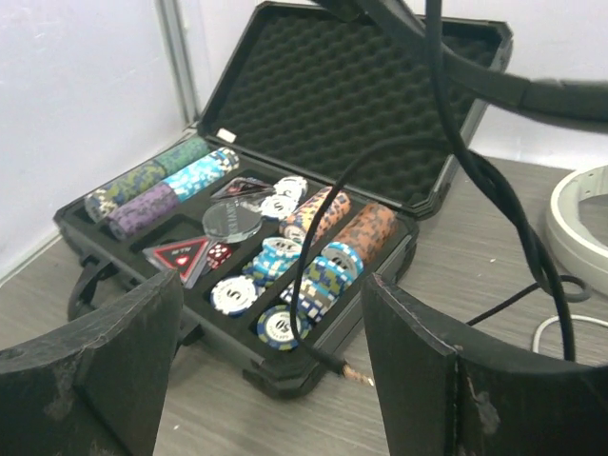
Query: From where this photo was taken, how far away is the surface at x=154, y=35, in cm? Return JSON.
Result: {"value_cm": 65}
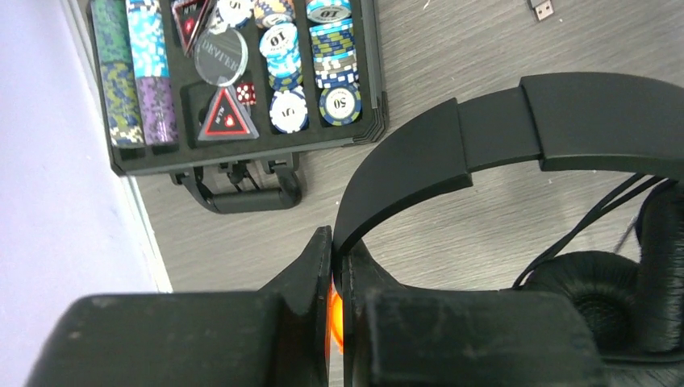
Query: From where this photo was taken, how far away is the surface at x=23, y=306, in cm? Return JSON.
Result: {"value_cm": 39}
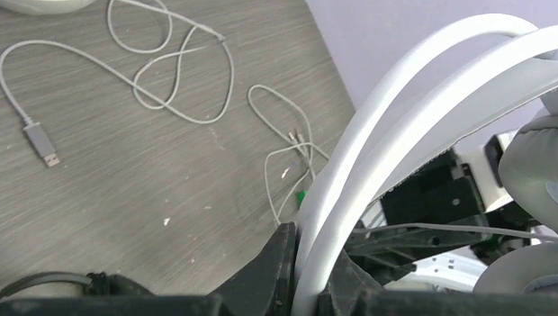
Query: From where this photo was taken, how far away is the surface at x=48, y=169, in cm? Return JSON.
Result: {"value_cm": 44}
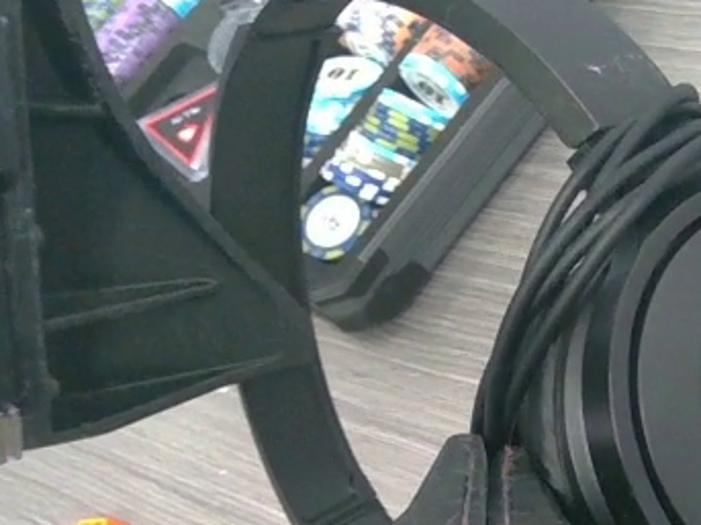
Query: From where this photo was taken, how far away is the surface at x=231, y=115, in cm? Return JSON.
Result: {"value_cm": 20}
